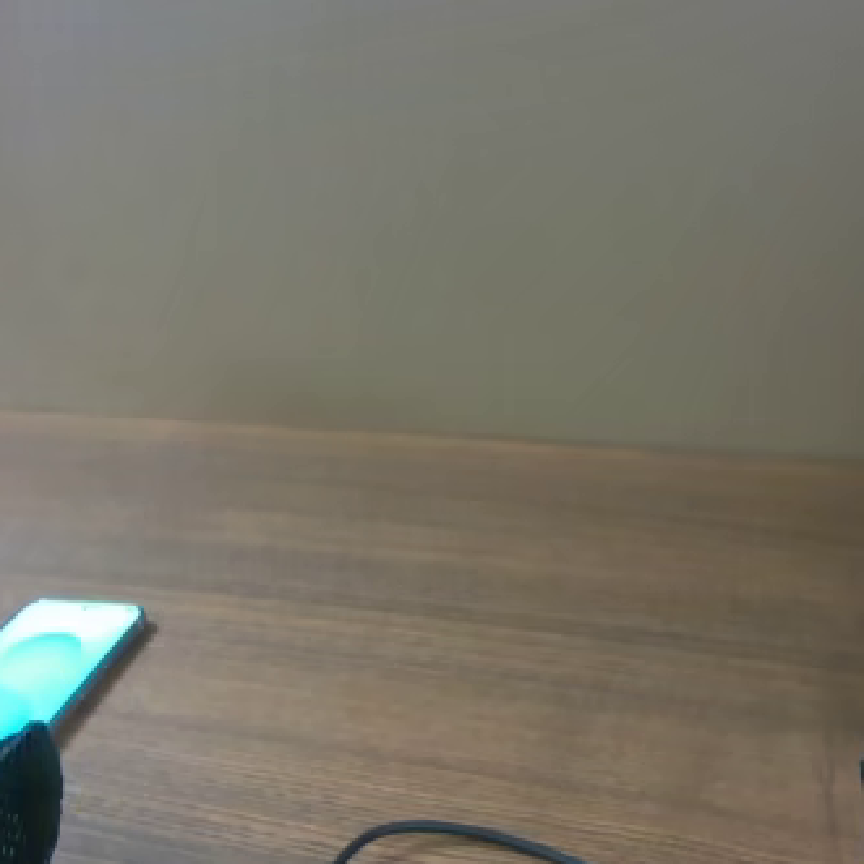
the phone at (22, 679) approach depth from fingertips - 240 millimetres
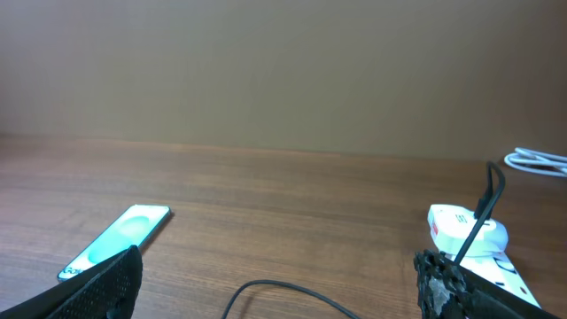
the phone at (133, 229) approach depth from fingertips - 246 millimetres
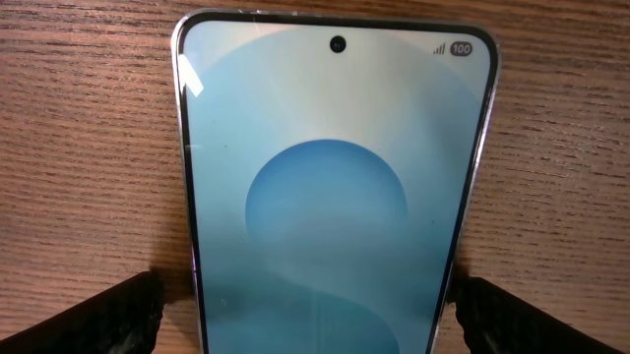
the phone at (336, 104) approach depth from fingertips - 7 millimetres
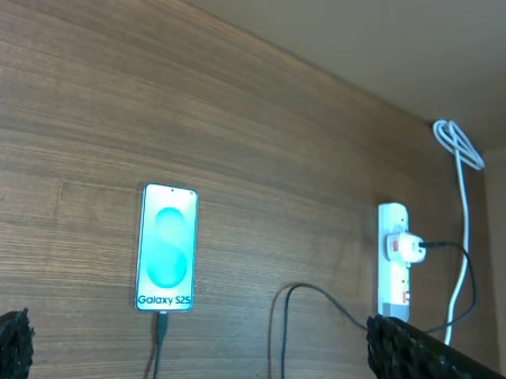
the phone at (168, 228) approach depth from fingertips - 305 millimetres
